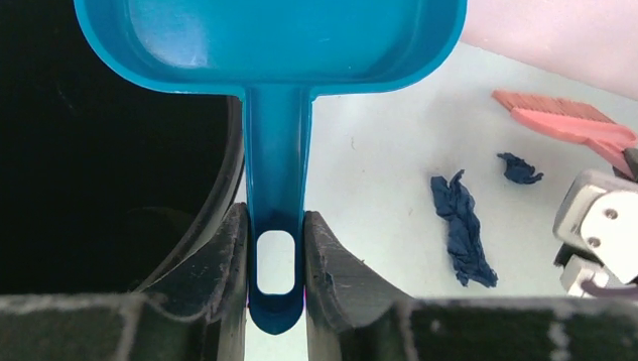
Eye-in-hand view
> How far away does pixel (595, 182) sit from the point where this was shot? (Unit: mm)
262
> camera distance: pixel (445, 212) less than pixel (537, 24)? Write 1 for yes and 0 for no.
1
> how far past pixel (602, 263) is pixel (484, 5), depth-wise
(Unit: mm)
287
> Does the gap between the lens and pixel (335, 113) exceed 400mm? Write 1 for yes and 0 for no.
1
> If I'm looking through this camera, how far away is pixel (463, 170)? (Unit: mm)
482
